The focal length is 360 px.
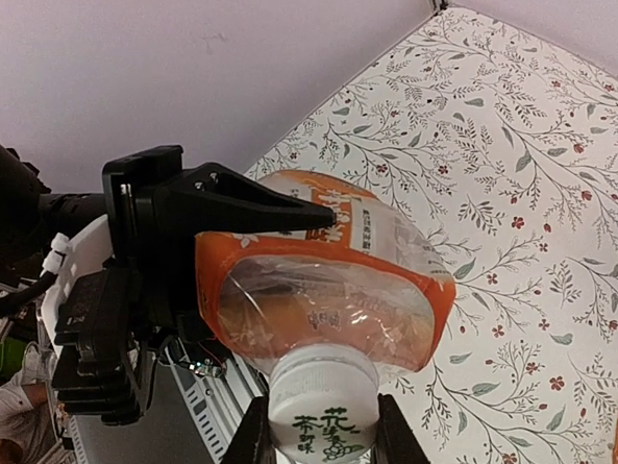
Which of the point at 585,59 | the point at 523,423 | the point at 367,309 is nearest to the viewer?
the point at 367,309

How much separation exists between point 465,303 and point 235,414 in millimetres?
338

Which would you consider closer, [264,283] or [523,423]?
[264,283]

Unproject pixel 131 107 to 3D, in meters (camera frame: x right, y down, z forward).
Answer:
(-0.280, -0.194, 0.490)

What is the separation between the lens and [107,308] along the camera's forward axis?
0.09 m

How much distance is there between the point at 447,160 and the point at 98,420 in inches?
30.60

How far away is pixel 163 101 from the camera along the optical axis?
51.3cm

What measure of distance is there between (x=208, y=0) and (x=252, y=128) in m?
0.25

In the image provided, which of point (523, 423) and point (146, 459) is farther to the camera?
point (146, 459)

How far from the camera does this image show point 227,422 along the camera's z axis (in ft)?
1.45

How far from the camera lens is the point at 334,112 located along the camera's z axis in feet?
1.96

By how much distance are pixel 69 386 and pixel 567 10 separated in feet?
2.30

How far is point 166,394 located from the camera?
507mm

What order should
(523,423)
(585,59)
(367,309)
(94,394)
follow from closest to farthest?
1. (94,394)
2. (367,309)
3. (523,423)
4. (585,59)

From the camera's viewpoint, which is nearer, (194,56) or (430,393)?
(430,393)

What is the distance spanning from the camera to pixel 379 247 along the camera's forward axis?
0.14 metres

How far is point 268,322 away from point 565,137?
48.5 cm

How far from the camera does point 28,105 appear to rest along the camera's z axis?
0.39m

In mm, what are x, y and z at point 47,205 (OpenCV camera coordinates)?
(-145, -14, 160)

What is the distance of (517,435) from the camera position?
0.953 feet

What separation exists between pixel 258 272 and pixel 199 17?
49.2 centimetres

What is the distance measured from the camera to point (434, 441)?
328 millimetres

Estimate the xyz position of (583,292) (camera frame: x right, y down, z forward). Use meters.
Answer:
(0.310, 0.070, 0.316)
